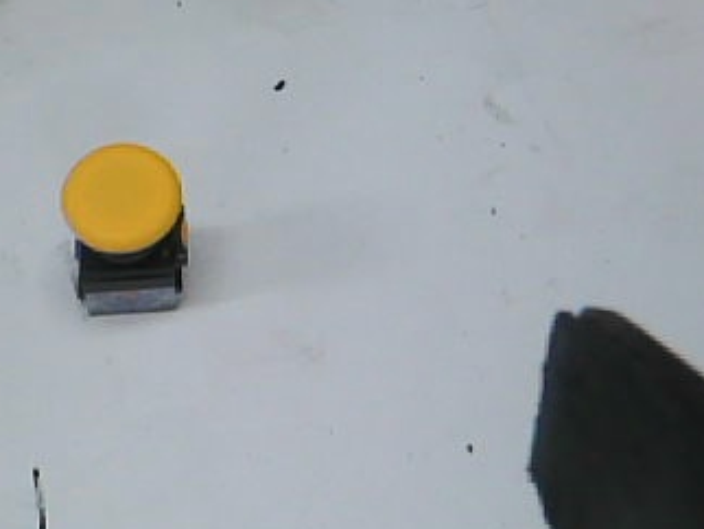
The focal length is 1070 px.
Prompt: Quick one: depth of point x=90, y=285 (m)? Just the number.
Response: 0.365

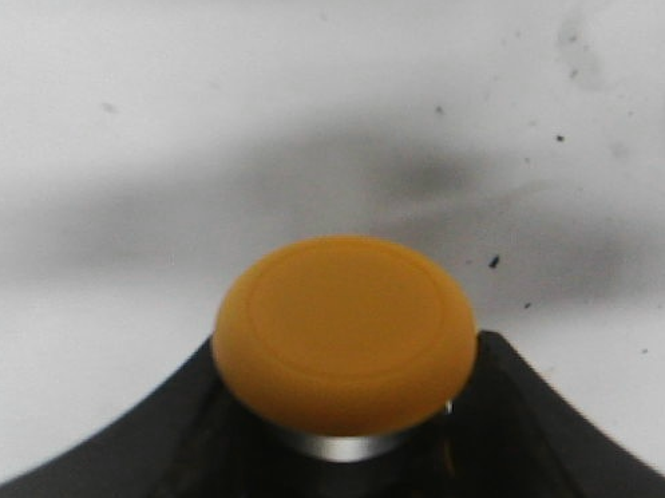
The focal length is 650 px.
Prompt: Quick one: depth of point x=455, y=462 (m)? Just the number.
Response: 0.106

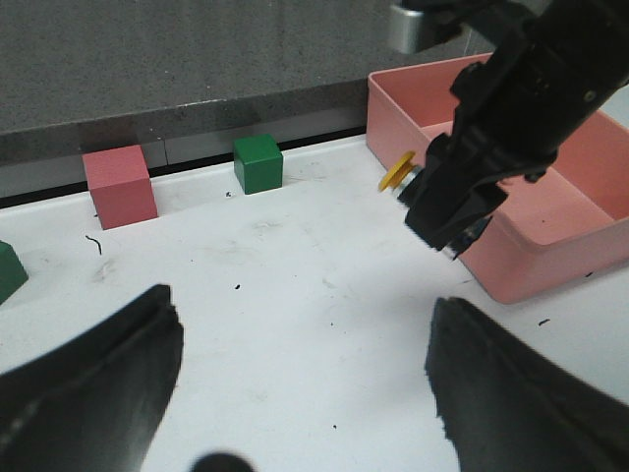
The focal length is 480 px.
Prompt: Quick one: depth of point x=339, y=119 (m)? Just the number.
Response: 0.655

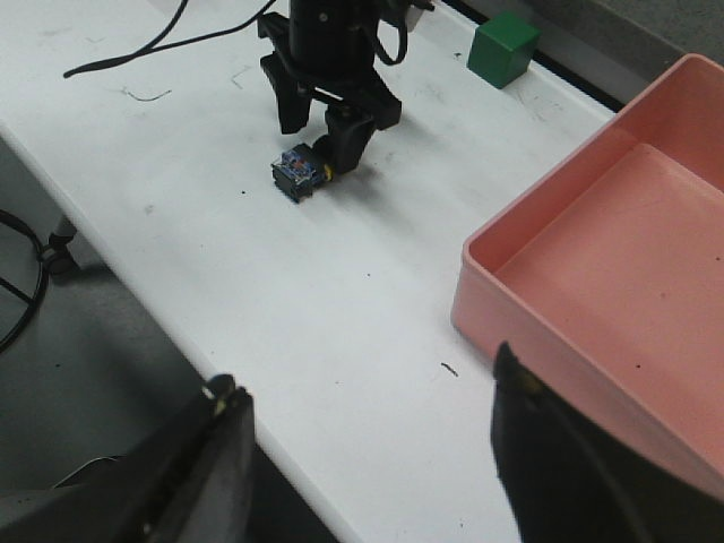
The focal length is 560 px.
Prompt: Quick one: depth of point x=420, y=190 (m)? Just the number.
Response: 0.517

